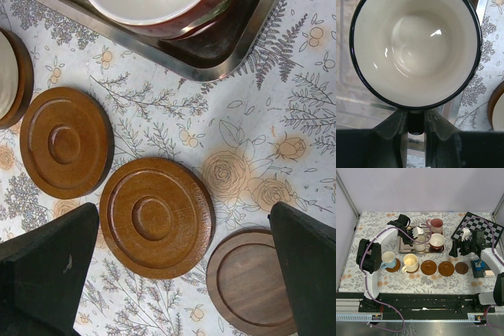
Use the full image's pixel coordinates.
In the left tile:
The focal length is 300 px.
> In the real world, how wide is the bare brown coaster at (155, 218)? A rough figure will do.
around 11 centimeters
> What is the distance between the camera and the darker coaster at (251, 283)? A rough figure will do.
around 24 centimeters
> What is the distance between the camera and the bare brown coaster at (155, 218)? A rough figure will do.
around 27 centimeters
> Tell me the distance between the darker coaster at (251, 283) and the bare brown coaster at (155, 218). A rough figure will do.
around 10 centimeters
